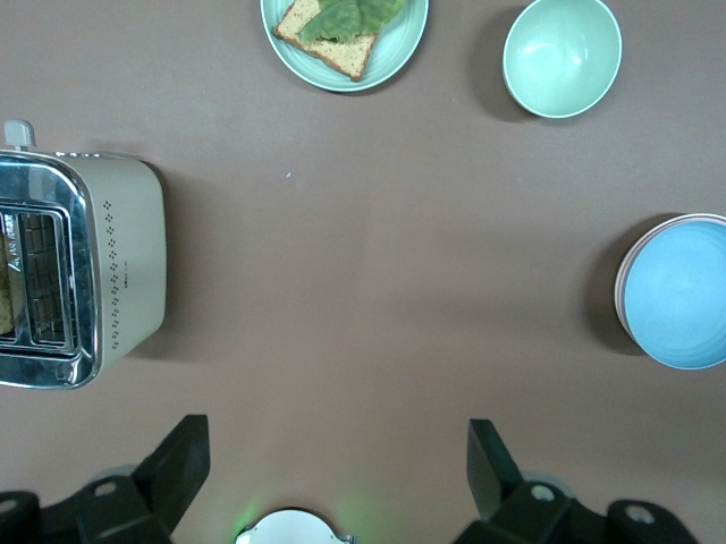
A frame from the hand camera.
Query: What's the spatial distance between point x=58, y=294 and point x=190, y=423, in centimetres? Leave out the unit.
Result: 42.5
Query: Tell me the distance between the camera and point x=58, y=294. In centimetres, please. Leave out the unit.
Result: 46.5
Query: Is it point x=535, y=176 or point x=190, y=423 that's closer to the camera?
Result: point x=190, y=423
Query: Could you work out the distance between point x=339, y=414 and point x=535, y=176, in centimetres? Leave out the unit.
Result: 44.3
